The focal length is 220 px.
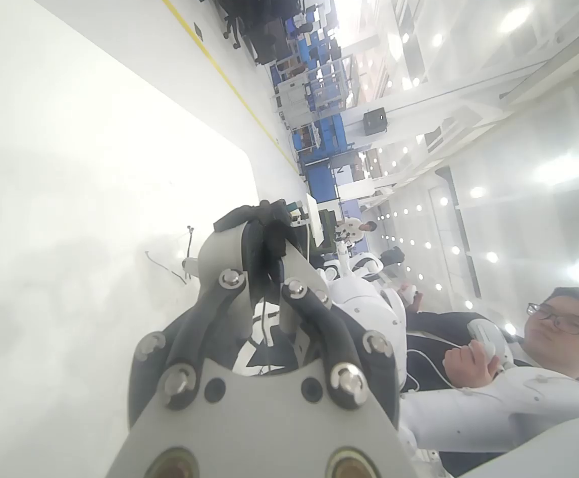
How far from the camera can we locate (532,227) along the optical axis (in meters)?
4.704

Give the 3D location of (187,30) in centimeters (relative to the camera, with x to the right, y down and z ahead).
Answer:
(-91.0, -185.4, 183.7)

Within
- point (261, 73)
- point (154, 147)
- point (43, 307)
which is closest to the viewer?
point (43, 307)

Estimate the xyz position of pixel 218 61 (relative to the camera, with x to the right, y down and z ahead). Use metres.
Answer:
(-0.807, -1.990, 2.367)

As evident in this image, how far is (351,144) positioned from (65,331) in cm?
614.7

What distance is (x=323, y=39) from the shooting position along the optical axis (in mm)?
4841

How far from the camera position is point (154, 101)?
0.386m

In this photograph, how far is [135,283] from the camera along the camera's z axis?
283mm

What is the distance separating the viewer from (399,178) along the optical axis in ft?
21.159

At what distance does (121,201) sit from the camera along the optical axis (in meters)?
0.286

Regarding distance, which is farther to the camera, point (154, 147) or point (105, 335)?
point (154, 147)

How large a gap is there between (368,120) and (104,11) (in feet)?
17.586

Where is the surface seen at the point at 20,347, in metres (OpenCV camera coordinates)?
(-0.223, 0.090, 0.170)

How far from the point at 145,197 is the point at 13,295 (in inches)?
7.64

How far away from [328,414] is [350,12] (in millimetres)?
7144

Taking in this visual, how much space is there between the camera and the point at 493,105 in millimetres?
4975

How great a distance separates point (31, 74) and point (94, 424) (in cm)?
37.0

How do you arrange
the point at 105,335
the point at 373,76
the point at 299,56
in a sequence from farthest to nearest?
the point at 373,76
the point at 299,56
the point at 105,335

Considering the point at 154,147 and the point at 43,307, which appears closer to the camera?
the point at 43,307

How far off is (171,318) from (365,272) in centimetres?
250.7

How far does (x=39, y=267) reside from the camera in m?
0.190

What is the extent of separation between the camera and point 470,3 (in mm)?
4308
